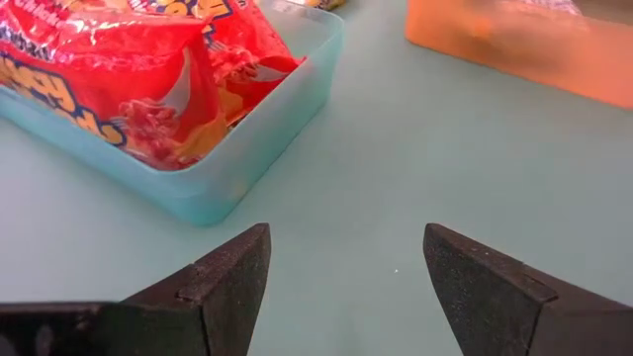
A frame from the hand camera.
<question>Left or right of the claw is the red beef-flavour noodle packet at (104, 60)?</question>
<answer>Left.</answer>
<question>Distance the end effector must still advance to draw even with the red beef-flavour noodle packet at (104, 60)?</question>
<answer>2.6 in.</answer>
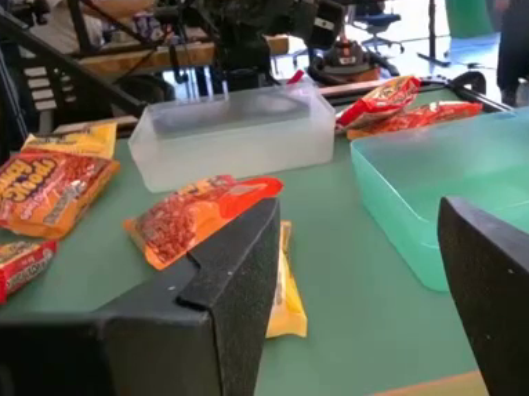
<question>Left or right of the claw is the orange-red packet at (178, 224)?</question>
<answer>Left.</answer>
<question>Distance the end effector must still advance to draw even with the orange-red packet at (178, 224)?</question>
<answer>8.8 in.</answer>
